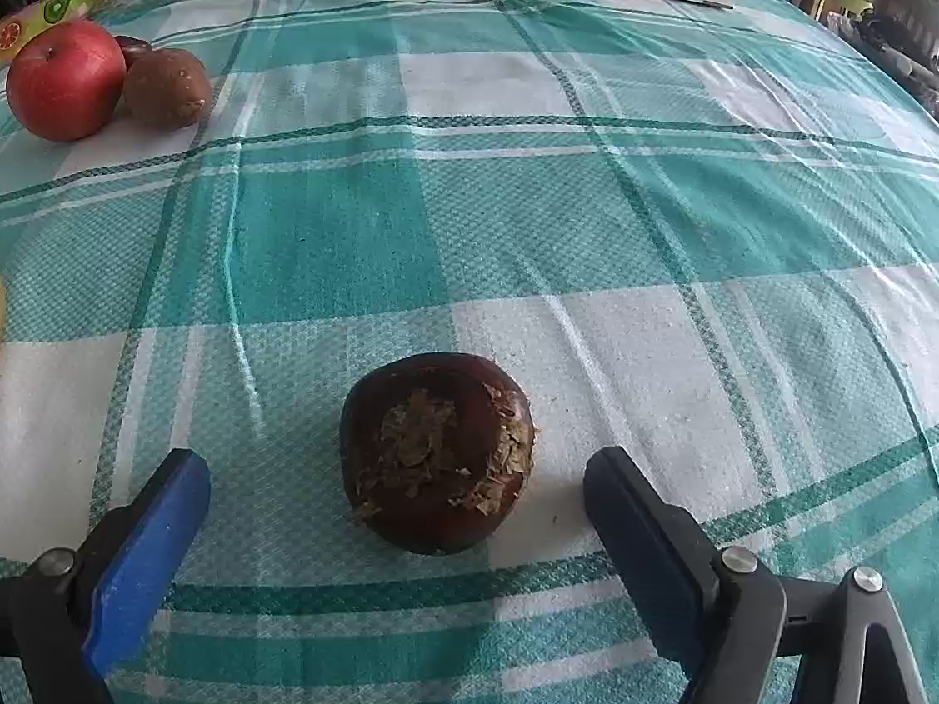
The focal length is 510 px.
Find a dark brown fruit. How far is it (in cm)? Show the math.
Position in the image: (434, 431)
Endpoints: (340, 453), (531, 453)
Size in the image = 531 - 340 = 191 px
True size ≈ 3.8 cm
Distance = focal length * true size / size in the image = 510 * 3.8 / 191 = 10.1 cm
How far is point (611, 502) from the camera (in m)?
0.09
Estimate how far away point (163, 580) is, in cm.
8.3
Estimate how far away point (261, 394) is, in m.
0.13
